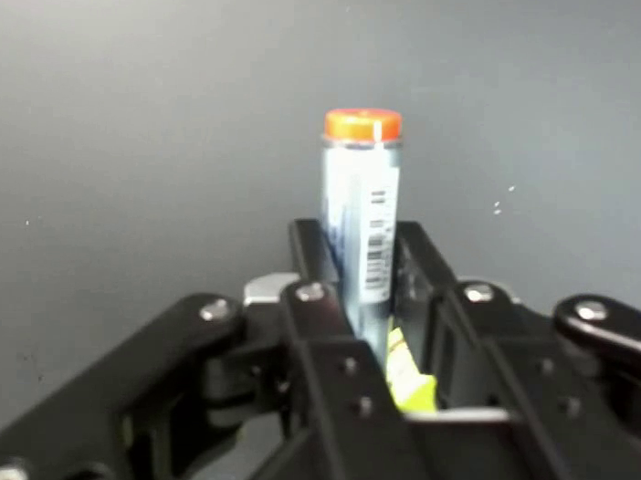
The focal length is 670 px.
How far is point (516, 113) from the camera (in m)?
0.33
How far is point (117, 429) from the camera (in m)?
0.09
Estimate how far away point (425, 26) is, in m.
0.34
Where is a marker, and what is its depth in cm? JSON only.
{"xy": [363, 130], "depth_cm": 15.3}
